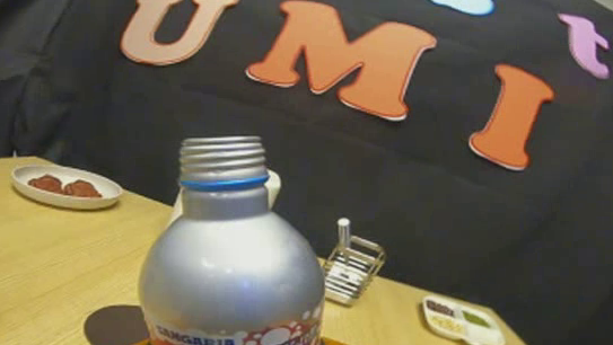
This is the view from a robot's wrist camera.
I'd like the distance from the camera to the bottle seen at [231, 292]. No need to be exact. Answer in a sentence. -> I'd estimate 4 inches.
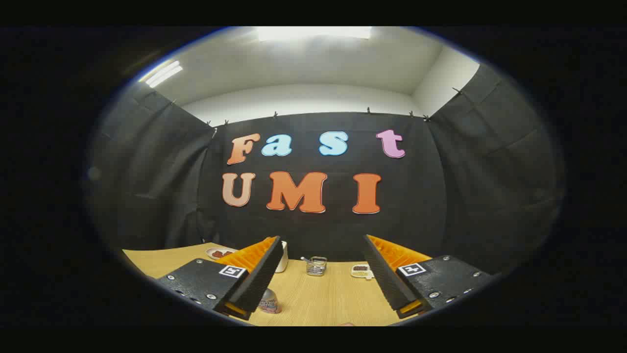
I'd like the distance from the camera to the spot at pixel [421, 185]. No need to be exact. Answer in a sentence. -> I'd estimate 34 inches.
